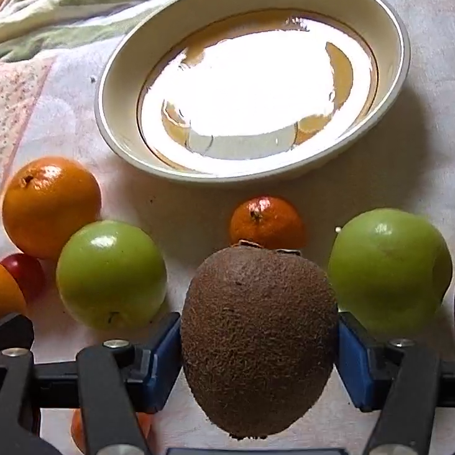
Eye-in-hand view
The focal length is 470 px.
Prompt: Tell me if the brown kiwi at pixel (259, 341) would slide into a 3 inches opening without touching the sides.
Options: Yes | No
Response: Yes

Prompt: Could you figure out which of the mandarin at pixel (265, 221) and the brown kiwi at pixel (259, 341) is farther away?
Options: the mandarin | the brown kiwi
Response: the mandarin

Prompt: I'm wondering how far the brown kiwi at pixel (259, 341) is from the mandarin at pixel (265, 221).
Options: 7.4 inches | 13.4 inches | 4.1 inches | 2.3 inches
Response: 4.1 inches

